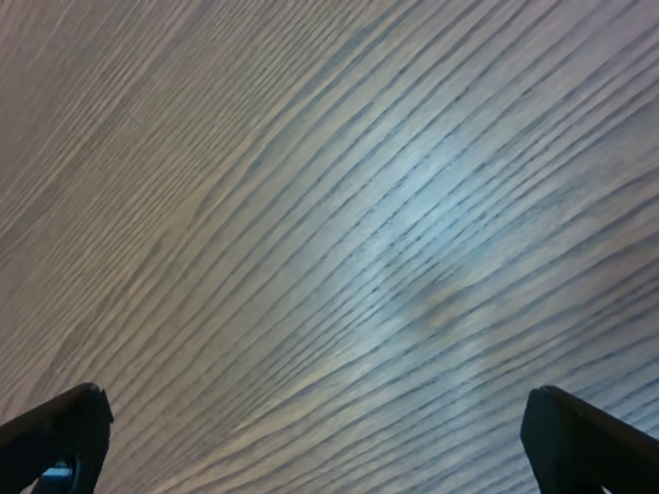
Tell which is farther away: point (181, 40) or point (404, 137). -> point (181, 40)
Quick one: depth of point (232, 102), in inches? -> 9.8
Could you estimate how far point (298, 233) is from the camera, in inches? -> 9.3
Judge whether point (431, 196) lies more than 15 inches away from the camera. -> No
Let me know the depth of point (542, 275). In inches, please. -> 7.6
